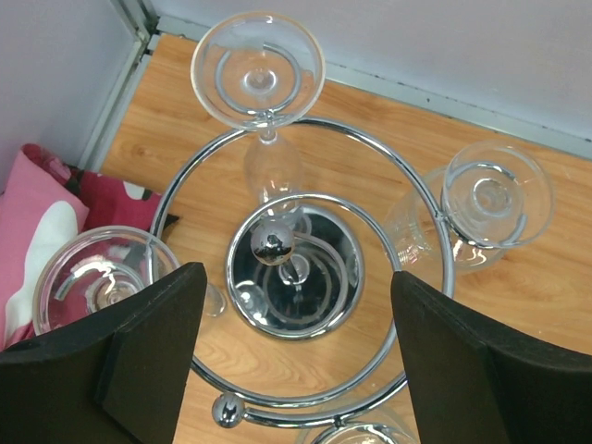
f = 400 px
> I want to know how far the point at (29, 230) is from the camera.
about 34.5 cm
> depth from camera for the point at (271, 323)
about 41.1 cm
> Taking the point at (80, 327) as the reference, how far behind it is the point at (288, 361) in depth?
about 32.1 cm
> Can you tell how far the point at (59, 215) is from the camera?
about 35.4 cm
